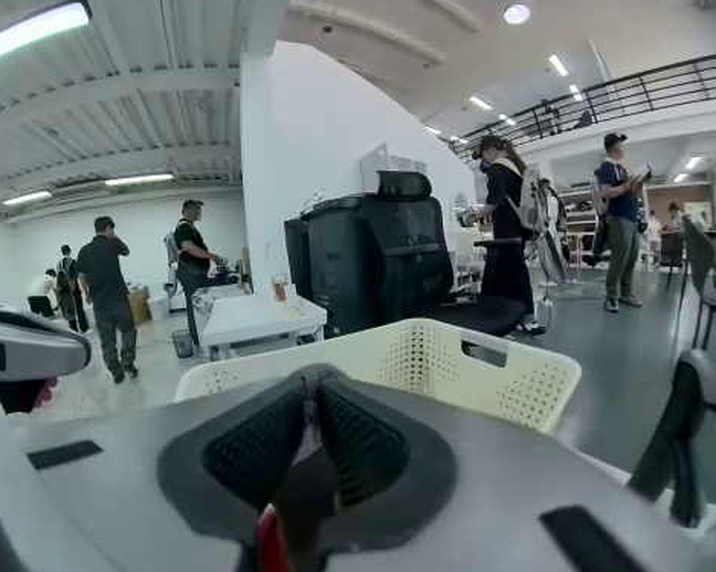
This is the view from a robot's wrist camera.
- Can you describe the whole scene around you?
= My gripper is in the foreground, with a cream plastic basket just beyond it and a black office chair behind that. Several people, some wearing caps and backpacks, stand around a large white-walled room with ceiling lights. A railing runs along an upper level on the right.
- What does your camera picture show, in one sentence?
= It shows a wide-angle view past my gripper of a cream basket, a black office chair and several people standing in a large bright workspace.
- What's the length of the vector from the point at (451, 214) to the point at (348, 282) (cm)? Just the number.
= 309
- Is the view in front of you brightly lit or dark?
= Brightly lit
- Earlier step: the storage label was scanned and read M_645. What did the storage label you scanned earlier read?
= M_645
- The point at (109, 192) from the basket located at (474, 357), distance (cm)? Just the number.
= 574
